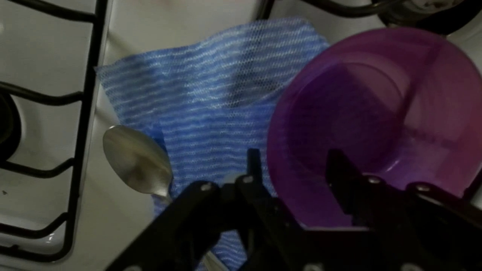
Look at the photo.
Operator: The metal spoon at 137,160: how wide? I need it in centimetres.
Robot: Probably around 4.0 cm.
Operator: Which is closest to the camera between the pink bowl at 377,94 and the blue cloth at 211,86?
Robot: That's the pink bowl.
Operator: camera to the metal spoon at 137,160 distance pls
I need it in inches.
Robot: The depth is 8.3 in.
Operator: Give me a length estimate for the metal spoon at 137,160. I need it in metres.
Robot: Looks like 0.065 m.
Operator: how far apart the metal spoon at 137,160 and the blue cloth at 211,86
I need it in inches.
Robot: I get 3.2 in.
